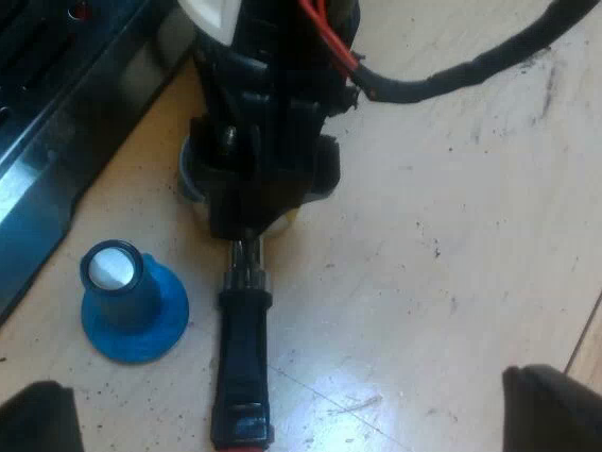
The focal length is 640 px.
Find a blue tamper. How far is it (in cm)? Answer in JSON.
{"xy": [136, 305], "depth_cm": 26.4}
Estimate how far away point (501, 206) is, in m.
0.342
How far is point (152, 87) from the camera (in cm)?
32.9
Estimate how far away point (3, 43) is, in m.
0.296
